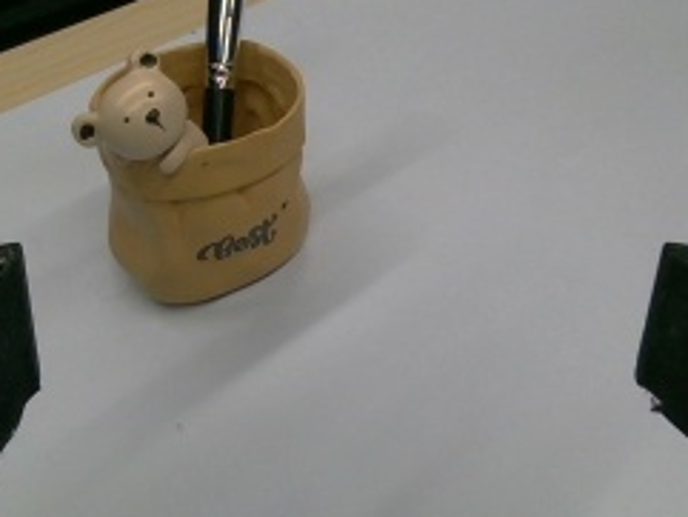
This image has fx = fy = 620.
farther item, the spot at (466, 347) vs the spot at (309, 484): the spot at (466, 347)
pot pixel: (209, 207)
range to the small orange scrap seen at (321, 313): not visible
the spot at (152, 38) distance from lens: 41.3 cm
